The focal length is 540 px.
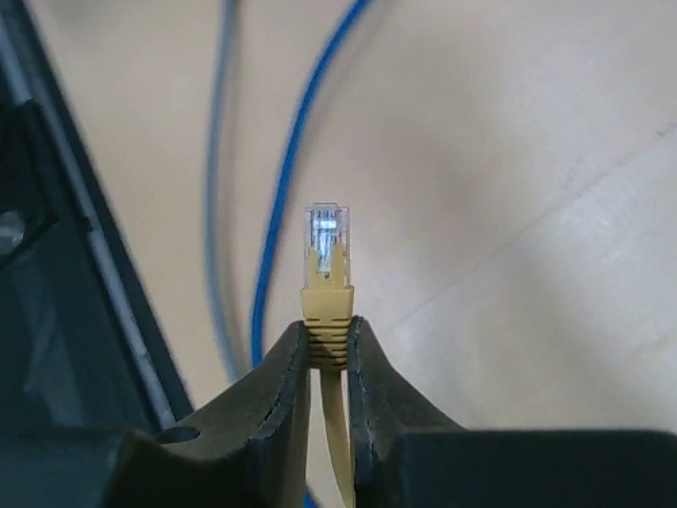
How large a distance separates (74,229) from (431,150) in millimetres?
231

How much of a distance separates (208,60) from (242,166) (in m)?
0.07

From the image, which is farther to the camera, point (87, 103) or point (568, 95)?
point (87, 103)

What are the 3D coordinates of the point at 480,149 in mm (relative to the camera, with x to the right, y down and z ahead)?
(61, -45, 227)

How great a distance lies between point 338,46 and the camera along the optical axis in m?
0.27

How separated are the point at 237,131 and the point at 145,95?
0.268 feet

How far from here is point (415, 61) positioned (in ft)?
0.82

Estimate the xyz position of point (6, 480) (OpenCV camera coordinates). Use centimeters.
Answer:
(-2.0, 1.4, 3.2)

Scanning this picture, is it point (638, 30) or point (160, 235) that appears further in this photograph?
point (160, 235)

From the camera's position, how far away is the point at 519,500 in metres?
0.03

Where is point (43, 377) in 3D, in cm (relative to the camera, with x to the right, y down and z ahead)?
(-18.2, 7.6, 33.0)

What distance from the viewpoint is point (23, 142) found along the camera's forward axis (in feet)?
1.23

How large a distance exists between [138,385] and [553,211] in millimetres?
229

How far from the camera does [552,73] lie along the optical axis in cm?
21.8

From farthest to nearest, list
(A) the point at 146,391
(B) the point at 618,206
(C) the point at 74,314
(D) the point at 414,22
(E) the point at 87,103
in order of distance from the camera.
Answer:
1. (E) the point at 87,103
2. (C) the point at 74,314
3. (A) the point at 146,391
4. (D) the point at 414,22
5. (B) the point at 618,206

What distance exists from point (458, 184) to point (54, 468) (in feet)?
0.70

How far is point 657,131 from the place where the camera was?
0.643 feet

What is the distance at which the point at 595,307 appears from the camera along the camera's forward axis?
0.20 m

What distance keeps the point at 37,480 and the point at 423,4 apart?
0.860 feet

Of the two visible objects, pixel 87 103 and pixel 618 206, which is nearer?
pixel 618 206

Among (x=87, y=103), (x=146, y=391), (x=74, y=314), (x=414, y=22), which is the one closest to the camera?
(x=414, y=22)

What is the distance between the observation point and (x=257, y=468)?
0.197 ft

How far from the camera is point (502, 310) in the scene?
0.21 metres
